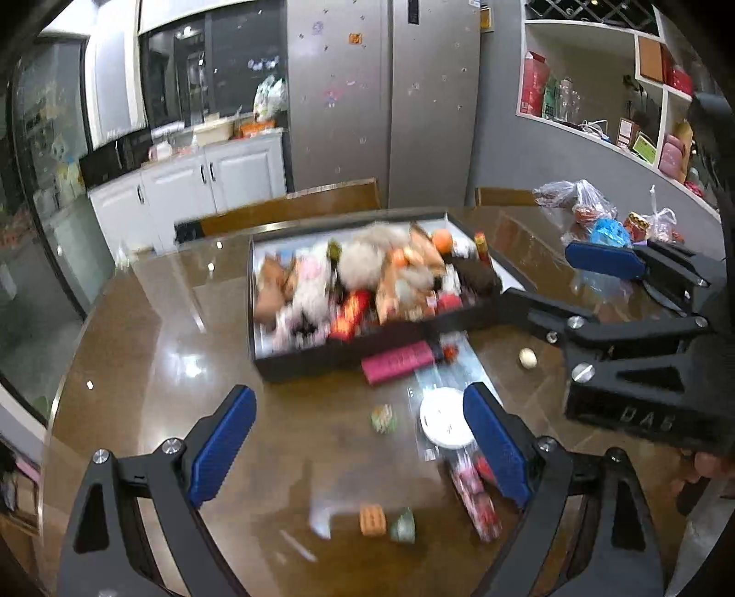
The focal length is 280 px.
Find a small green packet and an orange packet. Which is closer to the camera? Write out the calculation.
Small green packet: pixel (384, 418), depth: about 22.3 cm
Orange packet: pixel (373, 520), depth: about 15.5 cm
Depths: 15.5 < 22.3
Closer to the camera: orange packet
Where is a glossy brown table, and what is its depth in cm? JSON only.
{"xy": [152, 349], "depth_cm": 27.4}
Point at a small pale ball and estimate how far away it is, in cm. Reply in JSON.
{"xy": [528, 357], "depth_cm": 25.7}
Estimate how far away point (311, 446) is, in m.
0.207
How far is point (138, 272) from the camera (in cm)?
39.8
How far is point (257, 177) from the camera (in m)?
1.442
